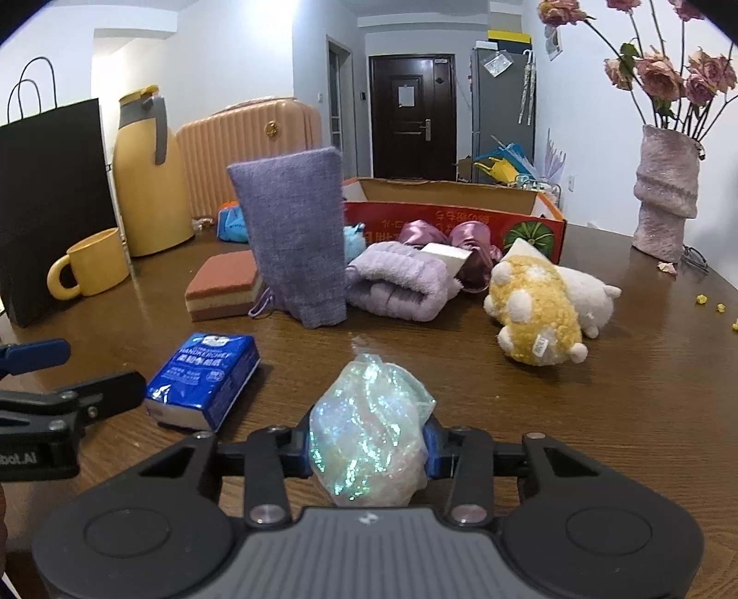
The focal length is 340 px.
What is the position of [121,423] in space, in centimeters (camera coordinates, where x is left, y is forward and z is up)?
(17.3, 18.7, -6.3)

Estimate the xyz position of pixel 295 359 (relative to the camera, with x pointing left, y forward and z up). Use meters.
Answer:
(0.054, 0.247, -0.019)

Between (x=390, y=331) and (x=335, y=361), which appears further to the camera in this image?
(x=390, y=331)

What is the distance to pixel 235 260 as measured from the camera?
1.120 ft

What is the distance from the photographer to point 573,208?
1.526 meters

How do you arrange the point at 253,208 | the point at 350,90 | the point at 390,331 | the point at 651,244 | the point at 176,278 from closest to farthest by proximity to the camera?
the point at 253,208, the point at 390,331, the point at 176,278, the point at 651,244, the point at 350,90

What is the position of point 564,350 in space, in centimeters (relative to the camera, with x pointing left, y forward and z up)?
(-12.5, 19.6, -1.2)

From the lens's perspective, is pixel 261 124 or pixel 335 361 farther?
pixel 261 124

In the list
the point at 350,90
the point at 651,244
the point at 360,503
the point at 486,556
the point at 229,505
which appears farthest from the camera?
the point at 350,90

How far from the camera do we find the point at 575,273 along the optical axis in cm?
24.6

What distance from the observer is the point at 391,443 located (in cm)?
10.4

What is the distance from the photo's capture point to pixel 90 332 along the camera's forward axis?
29.7cm

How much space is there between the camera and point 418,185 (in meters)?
0.553

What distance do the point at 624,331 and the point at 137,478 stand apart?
1.170 ft

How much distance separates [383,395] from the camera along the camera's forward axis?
117 millimetres

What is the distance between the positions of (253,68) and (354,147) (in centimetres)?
186.7

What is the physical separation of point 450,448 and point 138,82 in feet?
14.525

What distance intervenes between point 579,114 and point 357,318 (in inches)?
73.10

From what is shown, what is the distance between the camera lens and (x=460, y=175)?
4010 millimetres

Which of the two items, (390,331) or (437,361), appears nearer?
(437,361)

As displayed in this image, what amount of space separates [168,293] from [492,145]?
300.5cm

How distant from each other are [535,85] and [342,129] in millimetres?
2322

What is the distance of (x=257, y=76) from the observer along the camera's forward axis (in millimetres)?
2219
